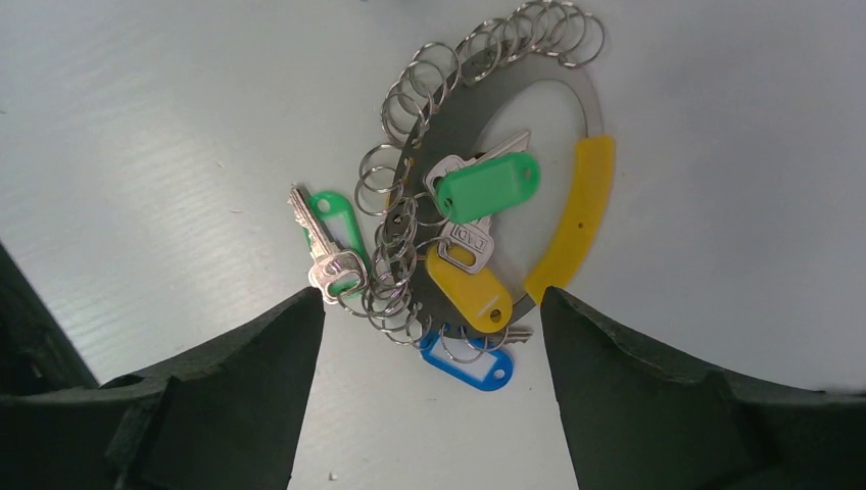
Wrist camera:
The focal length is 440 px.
Q1. Scanning the photo bottom row first and moving up, which gets encountered later, the yellow tag at (476, 293) or the green tag at (494, 184)?
A1. The green tag.

Q2. If objects are stored in an array ordered by image column, with index 0 at the left, which gets index 0: the silver key at (338, 264) or the yellow tag at (476, 293)?
A2. The silver key.

Q3. Trimming the image from the bottom edge upward, which of the yellow tag at (476, 293) or the green tag at (494, 184) stays visible longer?
A3. The green tag.

Q4. If a tool must reach the yellow tag at (476, 293) from the side facing the silver key at (338, 264), is that right or left, from the camera's view?
A4. Left.

